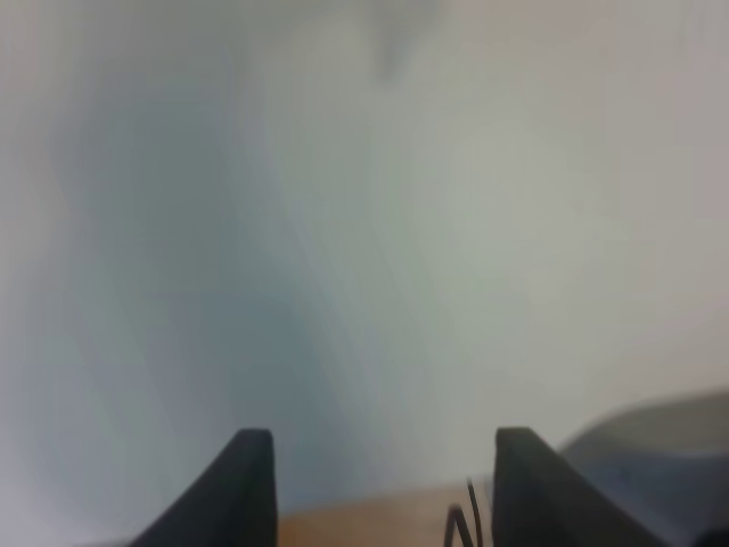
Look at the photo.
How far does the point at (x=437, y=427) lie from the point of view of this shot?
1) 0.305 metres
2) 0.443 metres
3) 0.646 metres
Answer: 1
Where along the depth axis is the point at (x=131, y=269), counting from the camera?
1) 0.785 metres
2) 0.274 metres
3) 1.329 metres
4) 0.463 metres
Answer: 2
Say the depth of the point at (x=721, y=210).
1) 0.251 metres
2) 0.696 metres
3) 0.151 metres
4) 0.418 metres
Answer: 1
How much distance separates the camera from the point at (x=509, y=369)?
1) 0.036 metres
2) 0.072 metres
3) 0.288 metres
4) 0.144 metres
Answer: 3
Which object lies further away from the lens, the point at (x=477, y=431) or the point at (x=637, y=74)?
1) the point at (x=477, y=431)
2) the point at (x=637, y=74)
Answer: 1
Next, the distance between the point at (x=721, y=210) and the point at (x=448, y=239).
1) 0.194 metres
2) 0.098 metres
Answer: 2
